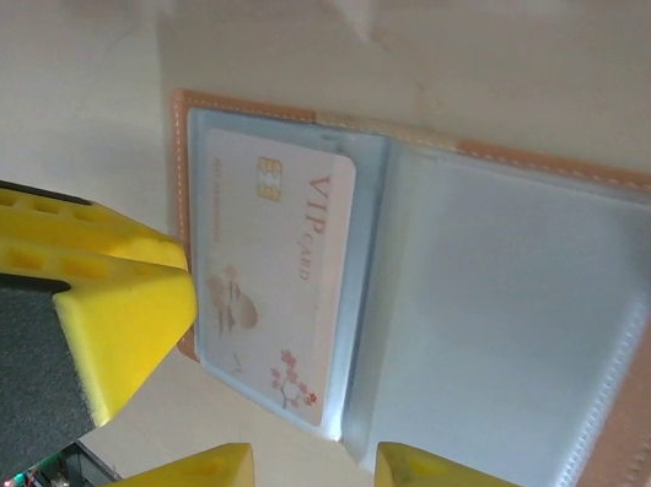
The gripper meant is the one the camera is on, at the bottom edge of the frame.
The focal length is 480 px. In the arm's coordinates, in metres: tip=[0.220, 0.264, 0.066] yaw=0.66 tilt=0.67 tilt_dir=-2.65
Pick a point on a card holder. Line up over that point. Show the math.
Card holder: at (516, 337)
Spot straight below the gripper: (434, 361)
Error right in the picture ≈ 0.019 m
Error up in the picture ≈ 0.013 m
Picture right, in the arm's axes = (cos(yaw), sin(yaw)) = (cos(0.66), sin(0.66)) = (0.790, 0.613)
Picture up, in the arm's axes = (-sin(yaw), cos(yaw)) = (-0.613, 0.790)
Move = error right × picture right + error up × picture up = 0.019 × (0.790, 0.613) + 0.013 × (-0.613, 0.790) = (0.007, 0.022) m
New position = tip + move = (0.220, 0.264) + (0.007, 0.022) = (0.227, 0.286) m
Distance to move = √(0.007² + 0.022²) = 0.023 m
Lined up before the move (within 0.02 m)? 0.023 ≥ 0.02, so no
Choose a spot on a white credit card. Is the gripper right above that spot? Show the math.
White credit card: at (274, 223)
Spot straight below the gripper: (434, 361)
Error right in the picture ≈ -0.047 m
Error up in the picture ≈ 0.034 m
Picture right, in the arm's axes = (cos(yaw), sin(yaw)) = (cos(0.66), sin(0.66)) = (0.790, 0.613)
Picture up, in the arm's axes = (-sin(yaw), cos(yaw)) = (-0.613, 0.790)
Move = error right × picture right + error up × picture up = -0.047 × (0.790, 0.613) + 0.034 × (-0.613, 0.790) = (-0.058, -0.002) m
New position = tip + move = (0.220, 0.264) + (-0.058, -0.002) = (0.162, 0.262) m
Distance to move = √((-0.058)² + (-0.002)²) = 0.058 m
Lined up (within 0.02 m)? 0.058 ≥ 0.02, so no
